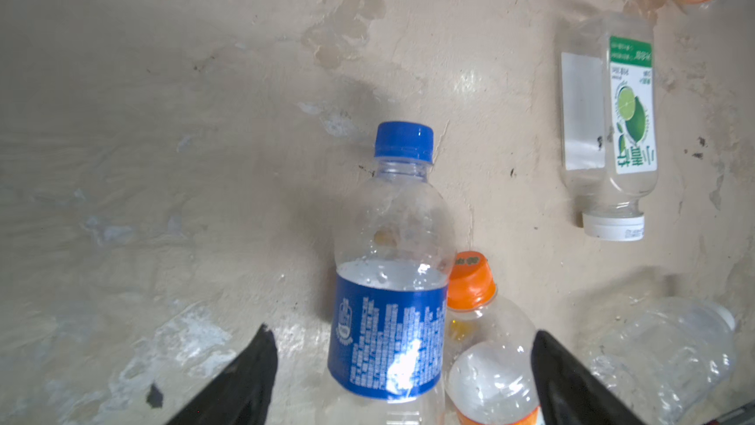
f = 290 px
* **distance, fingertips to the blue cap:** 8.4 centimetres
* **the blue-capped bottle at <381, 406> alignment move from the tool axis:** left 0.9 centimetres, down 5.3 centimetres
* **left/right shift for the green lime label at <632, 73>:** right 17.3 centimetres
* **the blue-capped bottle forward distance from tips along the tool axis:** 1.1 centimetres
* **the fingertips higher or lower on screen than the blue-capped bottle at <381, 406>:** higher
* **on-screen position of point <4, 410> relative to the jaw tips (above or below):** below
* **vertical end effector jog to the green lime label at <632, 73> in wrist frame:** up 5.3 centimetres
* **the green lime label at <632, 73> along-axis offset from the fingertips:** 16.4 centimetres
